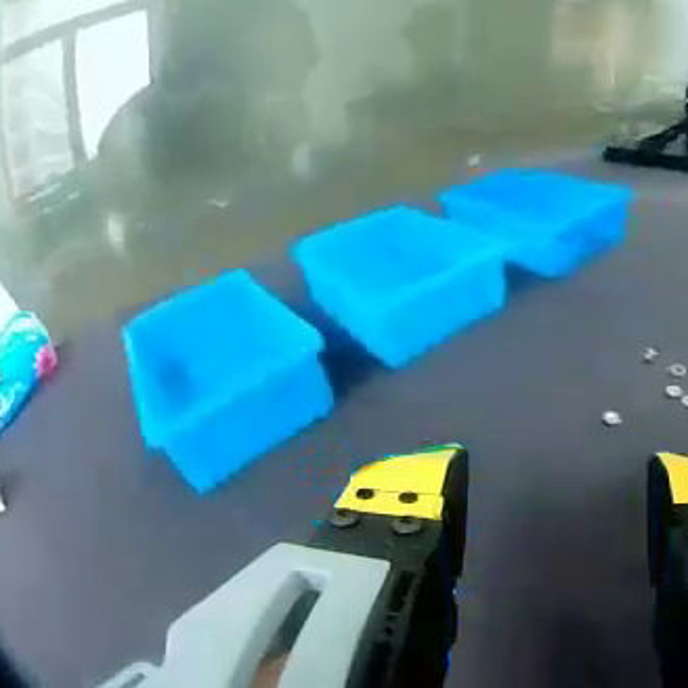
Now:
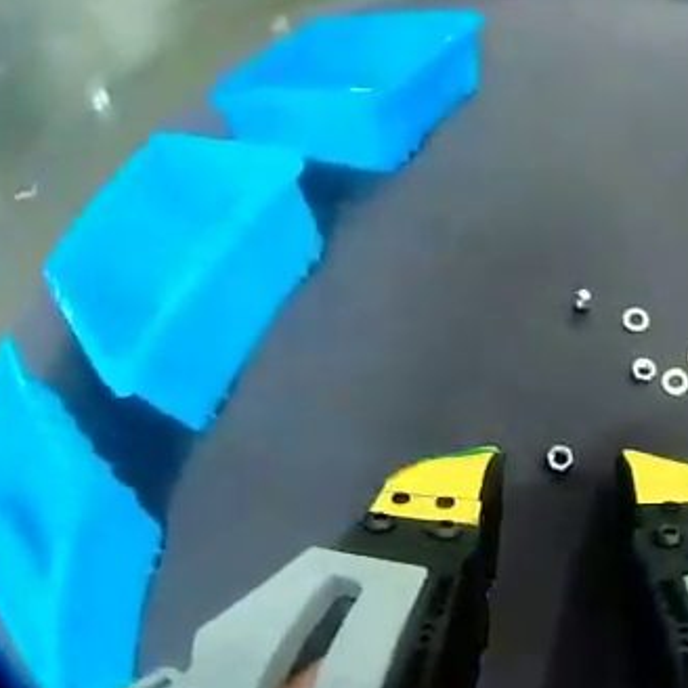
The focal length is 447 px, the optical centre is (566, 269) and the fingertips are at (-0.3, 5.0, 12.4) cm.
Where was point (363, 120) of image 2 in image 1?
[546, 238]
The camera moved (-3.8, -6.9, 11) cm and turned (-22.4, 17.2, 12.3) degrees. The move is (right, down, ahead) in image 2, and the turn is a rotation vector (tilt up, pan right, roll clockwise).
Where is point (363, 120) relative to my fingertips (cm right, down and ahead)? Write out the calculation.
Match in image 1: (546, 238)
Lens distortion: too large to triangulate
Depth by eye ≈ 19.3 cm
Right of the camera ≈ -9.8 cm
Down from the camera ≈ -7.3 cm
Offset = (right, down, depth) - fingertips = (-9.8, -7.3, 19.3) - (-0.3, 5.0, 12.4) = (-9.5, -12.3, 6.9) cm
Is that point where the fingertips would close? no
